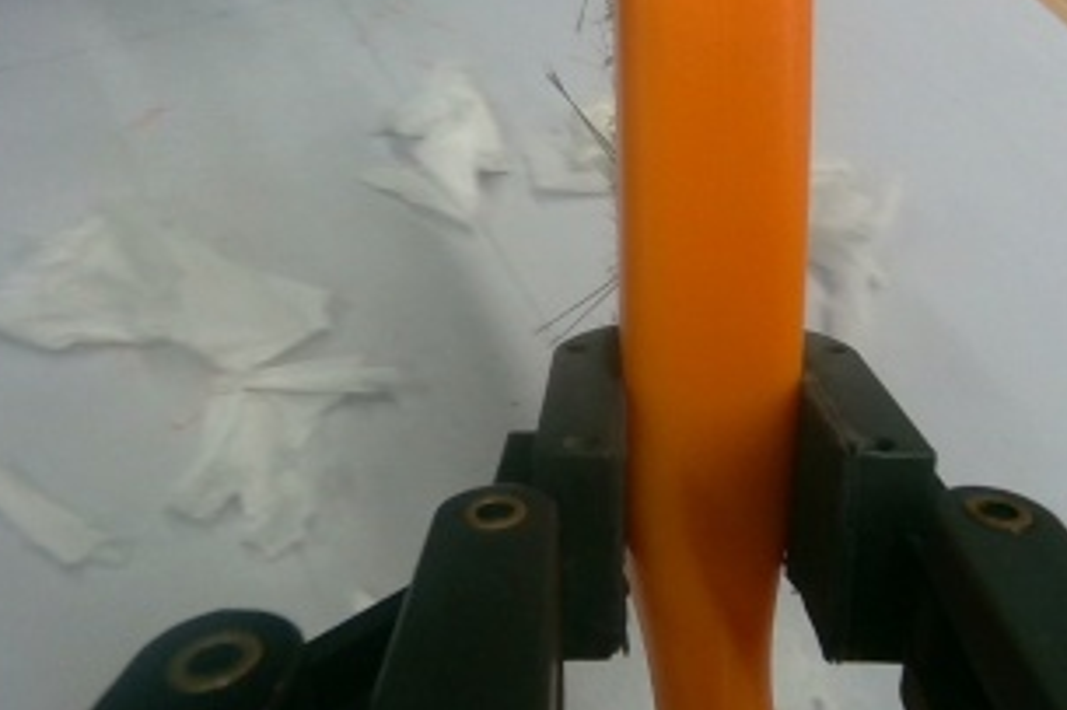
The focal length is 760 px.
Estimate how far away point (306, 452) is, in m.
0.21
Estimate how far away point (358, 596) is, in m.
0.20
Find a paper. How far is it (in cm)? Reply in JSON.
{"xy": [120, 285], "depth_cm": 22.7}
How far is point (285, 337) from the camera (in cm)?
22.6
